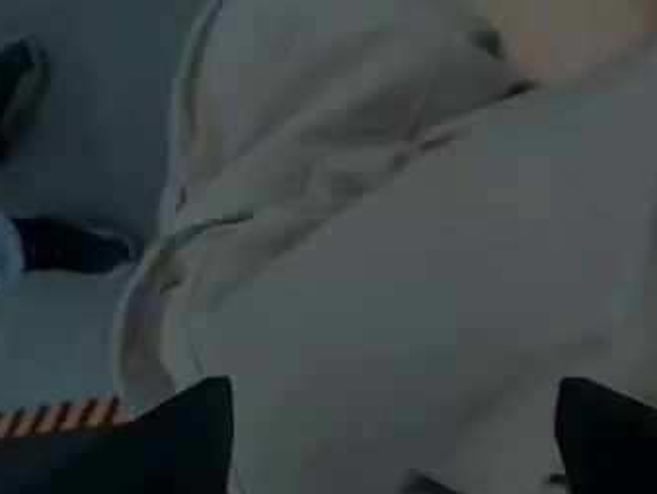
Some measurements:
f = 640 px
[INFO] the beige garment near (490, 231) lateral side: right
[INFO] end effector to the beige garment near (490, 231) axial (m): 0.029
